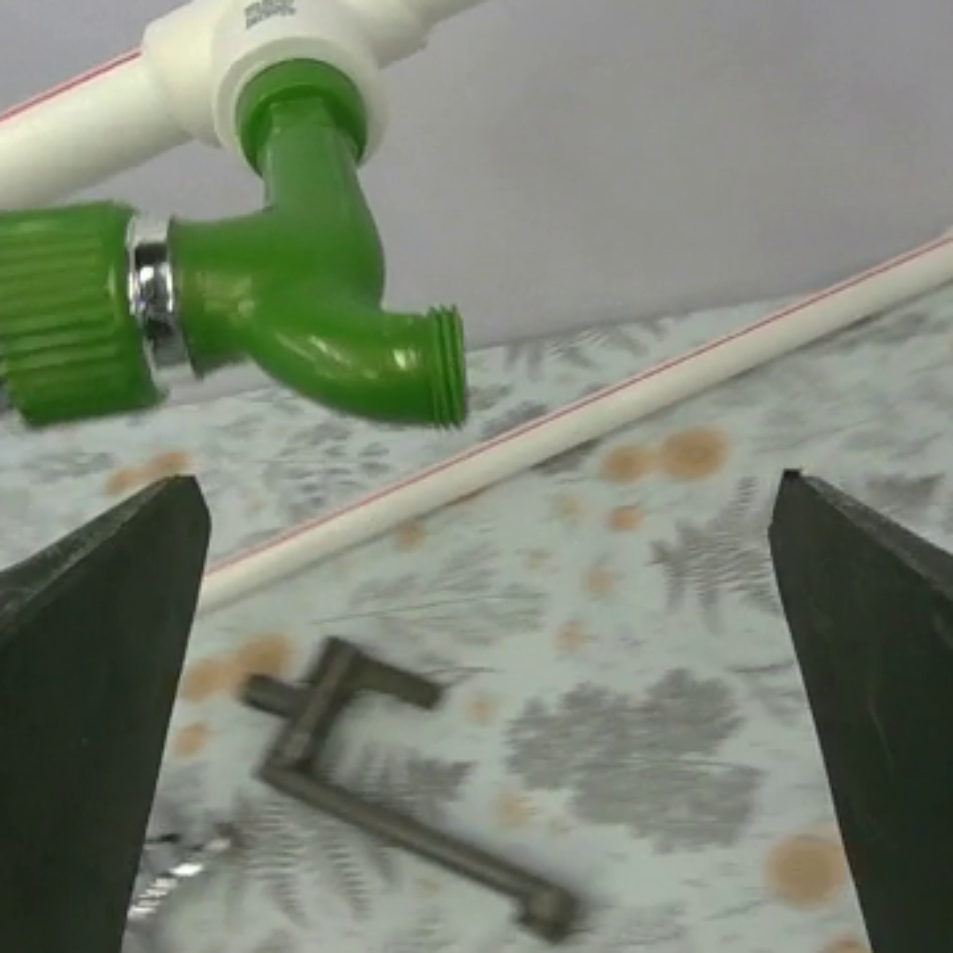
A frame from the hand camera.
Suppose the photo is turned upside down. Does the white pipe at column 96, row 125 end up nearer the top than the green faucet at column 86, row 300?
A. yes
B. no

B.

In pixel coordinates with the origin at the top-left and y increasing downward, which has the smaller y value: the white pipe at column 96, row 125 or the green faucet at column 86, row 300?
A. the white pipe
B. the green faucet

A.

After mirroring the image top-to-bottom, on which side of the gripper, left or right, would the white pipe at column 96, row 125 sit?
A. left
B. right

A.

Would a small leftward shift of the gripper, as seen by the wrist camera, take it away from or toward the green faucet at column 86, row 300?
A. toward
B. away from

A.

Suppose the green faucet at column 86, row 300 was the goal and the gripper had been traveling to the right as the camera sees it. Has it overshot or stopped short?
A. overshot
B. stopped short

A.

